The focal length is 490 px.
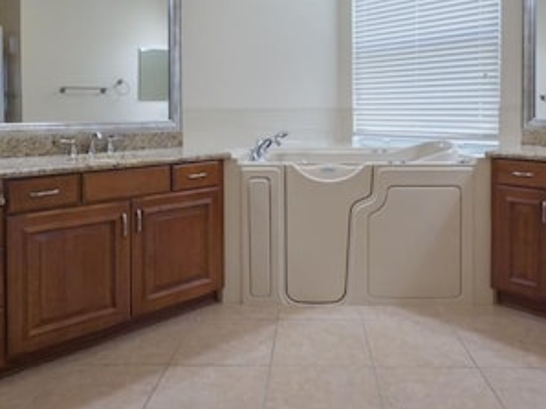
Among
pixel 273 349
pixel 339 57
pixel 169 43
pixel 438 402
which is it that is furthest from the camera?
pixel 339 57

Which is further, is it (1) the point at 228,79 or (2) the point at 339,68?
(2) the point at 339,68

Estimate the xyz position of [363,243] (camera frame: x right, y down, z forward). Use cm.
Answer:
(51, 19, 274)

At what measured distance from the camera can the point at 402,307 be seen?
2746mm

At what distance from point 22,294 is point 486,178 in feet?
7.39

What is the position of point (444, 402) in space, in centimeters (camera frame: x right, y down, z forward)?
(62, 69, 188)

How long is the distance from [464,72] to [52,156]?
2540 mm

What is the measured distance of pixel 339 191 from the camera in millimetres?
2691

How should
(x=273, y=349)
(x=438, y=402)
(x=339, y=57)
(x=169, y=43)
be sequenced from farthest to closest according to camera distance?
(x=339, y=57), (x=169, y=43), (x=273, y=349), (x=438, y=402)

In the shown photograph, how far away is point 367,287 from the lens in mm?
2778

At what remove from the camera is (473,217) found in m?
2.66

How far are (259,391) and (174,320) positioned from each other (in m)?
0.80

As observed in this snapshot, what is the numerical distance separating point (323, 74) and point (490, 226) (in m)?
1.77

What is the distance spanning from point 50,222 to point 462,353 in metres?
1.84

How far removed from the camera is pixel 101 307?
7.61 ft

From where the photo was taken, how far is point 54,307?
2.18 m

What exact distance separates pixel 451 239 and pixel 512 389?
35.7 inches

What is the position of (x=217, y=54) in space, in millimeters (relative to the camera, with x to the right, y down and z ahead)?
(-361, -997, 3089)

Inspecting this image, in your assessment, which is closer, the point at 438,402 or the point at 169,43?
the point at 438,402

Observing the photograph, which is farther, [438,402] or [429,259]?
[429,259]

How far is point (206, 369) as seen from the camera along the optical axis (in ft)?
7.11

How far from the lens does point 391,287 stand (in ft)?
9.08

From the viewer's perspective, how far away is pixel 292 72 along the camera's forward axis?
352 cm
